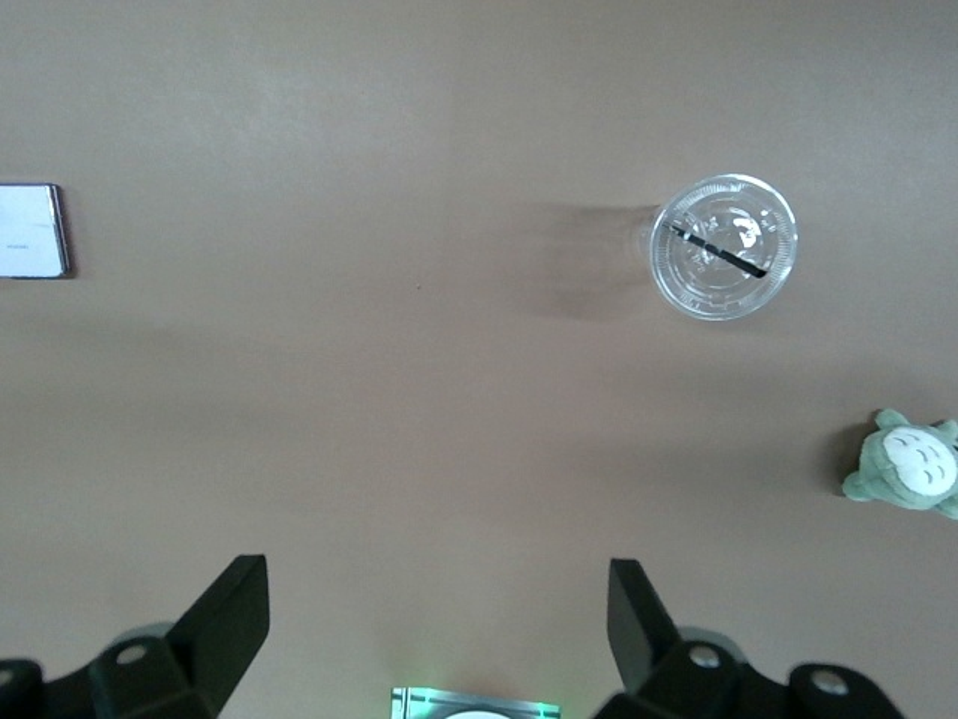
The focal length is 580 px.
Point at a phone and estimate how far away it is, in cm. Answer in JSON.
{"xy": [33, 231], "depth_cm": 54.3}
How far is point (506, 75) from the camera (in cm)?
49.8
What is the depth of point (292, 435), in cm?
59.3
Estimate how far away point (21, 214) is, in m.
0.54
